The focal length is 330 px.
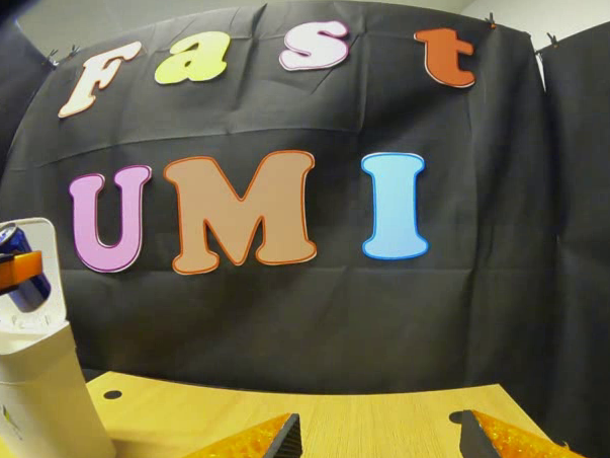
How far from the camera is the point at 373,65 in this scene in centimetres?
82.7

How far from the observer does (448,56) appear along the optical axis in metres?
0.829

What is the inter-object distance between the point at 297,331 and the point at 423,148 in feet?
1.992

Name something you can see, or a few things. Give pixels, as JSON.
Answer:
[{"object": "open bin", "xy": [37, 389]}]

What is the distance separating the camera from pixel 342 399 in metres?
0.647

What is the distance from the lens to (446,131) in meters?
0.796

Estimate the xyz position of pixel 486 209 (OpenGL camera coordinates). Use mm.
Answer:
(444, 75, -748)

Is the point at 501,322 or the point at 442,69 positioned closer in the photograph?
the point at 501,322

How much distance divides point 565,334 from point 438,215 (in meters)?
0.521

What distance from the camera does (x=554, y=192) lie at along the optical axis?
0.749 meters

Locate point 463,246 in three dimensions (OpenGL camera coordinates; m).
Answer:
(0.379, -0.036, -0.738)

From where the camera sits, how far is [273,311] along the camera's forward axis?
786mm

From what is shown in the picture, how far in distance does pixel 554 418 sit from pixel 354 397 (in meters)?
0.627

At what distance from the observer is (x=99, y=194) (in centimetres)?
83.8

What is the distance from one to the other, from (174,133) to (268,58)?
358 mm

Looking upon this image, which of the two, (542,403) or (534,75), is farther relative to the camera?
(534,75)

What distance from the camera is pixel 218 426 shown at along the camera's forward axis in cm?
53.7
